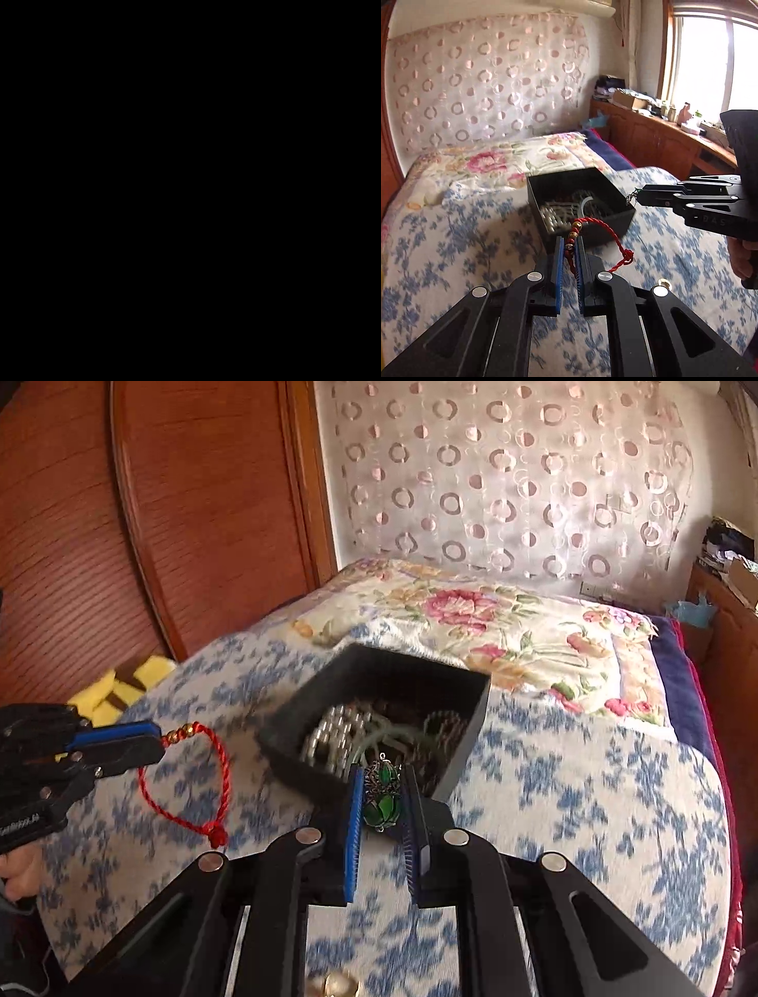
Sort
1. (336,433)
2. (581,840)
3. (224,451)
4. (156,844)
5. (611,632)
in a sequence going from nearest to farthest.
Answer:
1. (581,840)
2. (156,844)
3. (224,451)
4. (611,632)
5. (336,433)

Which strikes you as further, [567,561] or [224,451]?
[567,561]

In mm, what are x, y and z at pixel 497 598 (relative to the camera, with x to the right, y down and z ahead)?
(449, -345, 1114)

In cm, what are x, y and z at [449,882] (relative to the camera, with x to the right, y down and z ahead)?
(1.8, 4.9, 6.8)

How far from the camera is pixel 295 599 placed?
1.262 meters

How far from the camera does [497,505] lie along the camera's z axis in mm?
1579

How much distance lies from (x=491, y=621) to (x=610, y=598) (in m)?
1.206

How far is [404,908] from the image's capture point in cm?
15.7

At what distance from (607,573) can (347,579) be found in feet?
5.047

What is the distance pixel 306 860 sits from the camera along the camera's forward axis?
0.072 metres

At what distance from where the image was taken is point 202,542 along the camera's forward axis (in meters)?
0.821

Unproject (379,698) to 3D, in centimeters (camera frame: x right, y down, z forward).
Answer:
(0.0, 0.8, 28.9)

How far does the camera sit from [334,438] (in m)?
1.687

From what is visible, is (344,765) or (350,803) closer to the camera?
(350,803)

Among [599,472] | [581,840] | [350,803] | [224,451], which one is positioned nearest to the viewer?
[350,803]

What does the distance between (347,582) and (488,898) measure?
1287 millimetres

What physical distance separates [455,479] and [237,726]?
1.940m

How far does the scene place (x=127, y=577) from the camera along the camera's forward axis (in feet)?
2.125

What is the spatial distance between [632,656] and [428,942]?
1046 millimetres

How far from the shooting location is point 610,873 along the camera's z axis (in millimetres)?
144

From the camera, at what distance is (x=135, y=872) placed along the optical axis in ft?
0.557

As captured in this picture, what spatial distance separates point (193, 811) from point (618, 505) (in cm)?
212.8

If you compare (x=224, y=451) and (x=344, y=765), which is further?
(x=224, y=451)
